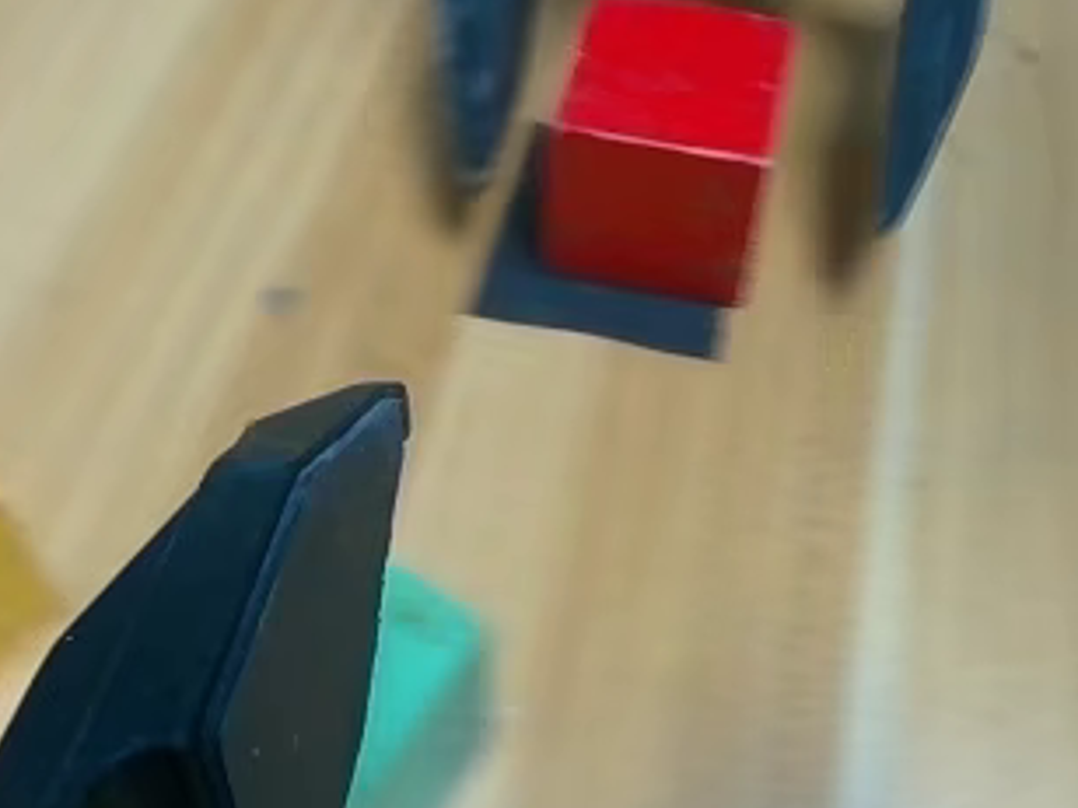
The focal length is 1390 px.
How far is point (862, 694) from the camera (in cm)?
22.4
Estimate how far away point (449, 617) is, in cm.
18.3
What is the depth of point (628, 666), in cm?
22.3
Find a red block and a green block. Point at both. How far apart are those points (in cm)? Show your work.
Red block: at (659, 134), depth ≈ 24.3 cm
Green block: at (428, 687), depth ≈ 17.7 cm
Offset in the image plane ≈ 8.7 cm
Depth offset = 24.3 - 17.7 = 6.6 cm
Total distance = √(offset in the image plane² + depth offset²) = √(8.7² + 6.6²) = 10.9 cm
